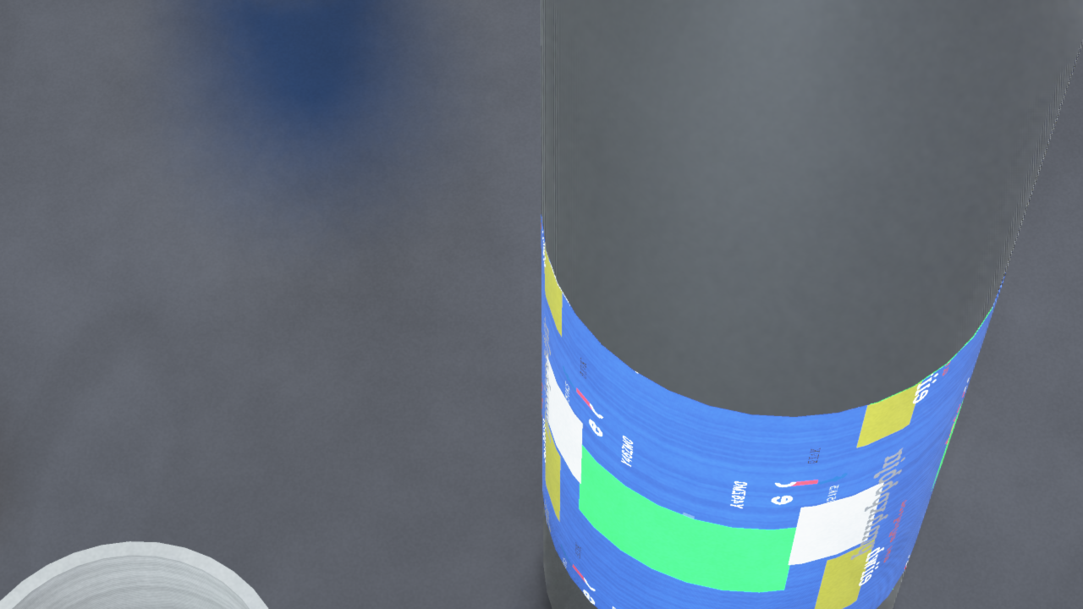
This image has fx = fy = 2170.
Pixel [1079, 563] and pixel [605, 505]: which of them is farther from the lens? Format: JSON

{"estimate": "pixel [1079, 563]"}

Work out whether pixel [959, 384] or pixel [440, 322] is the more distant one. Format: JSON

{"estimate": "pixel [440, 322]"}

Camera distance of pixel [579, 454], in centimeters? Format: JSON

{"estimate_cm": 43.9}

Check: pixel [792, 537] nearer than 17 cm to camera? Format: JSON

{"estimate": false}

what is distance of pixel [815, 84] to the camera
I need it in centimeters. Format: JSON

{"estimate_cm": 31.2}

